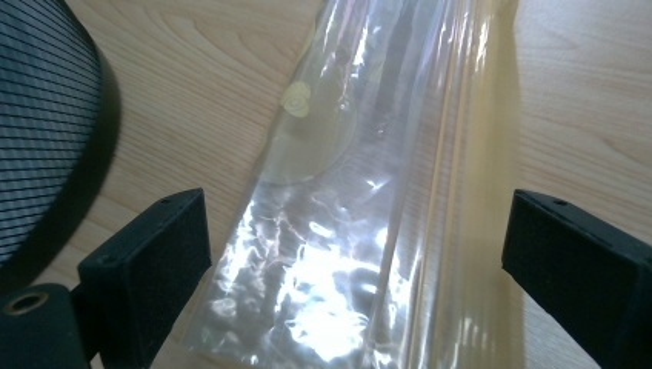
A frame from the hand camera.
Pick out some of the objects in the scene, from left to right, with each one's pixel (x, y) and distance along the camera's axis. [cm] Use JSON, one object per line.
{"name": "black mesh basket", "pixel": [60, 108], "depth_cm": 12.0}
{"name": "clear plastic bag", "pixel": [369, 228], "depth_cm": 12.0}

